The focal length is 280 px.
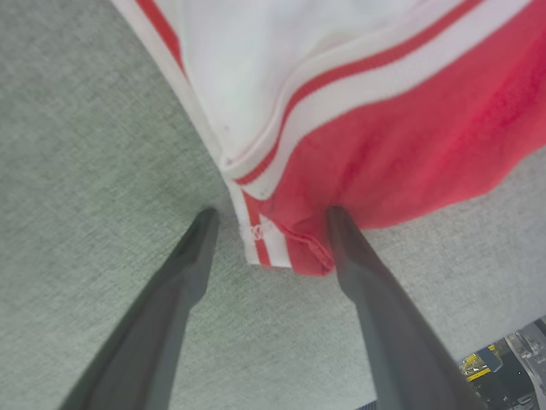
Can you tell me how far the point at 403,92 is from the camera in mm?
77

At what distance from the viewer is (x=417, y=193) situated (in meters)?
0.092

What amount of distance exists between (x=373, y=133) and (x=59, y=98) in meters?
0.089

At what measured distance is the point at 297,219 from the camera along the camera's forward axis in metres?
0.094

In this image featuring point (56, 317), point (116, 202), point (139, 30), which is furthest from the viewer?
point (56, 317)

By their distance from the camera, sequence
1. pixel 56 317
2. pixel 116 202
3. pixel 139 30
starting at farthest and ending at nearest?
pixel 56 317
pixel 116 202
pixel 139 30

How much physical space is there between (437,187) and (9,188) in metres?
0.138

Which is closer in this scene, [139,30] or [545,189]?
[139,30]

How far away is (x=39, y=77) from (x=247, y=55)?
5.6 cm

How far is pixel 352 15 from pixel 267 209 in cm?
5.9

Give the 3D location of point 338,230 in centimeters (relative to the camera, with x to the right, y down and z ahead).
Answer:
(2.0, 0.8, 8.6)

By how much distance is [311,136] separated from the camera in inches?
3.21

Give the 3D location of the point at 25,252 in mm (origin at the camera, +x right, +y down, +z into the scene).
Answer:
(-86, 17, 97)

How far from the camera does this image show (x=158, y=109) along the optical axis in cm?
7.6

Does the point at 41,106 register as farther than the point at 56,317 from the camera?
No

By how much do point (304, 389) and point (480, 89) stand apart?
0.155 metres

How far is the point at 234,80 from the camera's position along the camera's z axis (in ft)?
0.231

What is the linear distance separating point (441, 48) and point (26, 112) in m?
0.116

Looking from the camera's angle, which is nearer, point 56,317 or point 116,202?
point 116,202

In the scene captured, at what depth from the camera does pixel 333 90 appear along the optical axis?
0.076 m

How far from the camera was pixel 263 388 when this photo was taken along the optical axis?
5.59 inches

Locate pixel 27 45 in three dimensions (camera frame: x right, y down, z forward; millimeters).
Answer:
(-63, -41, 68)

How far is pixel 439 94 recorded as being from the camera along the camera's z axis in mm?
77
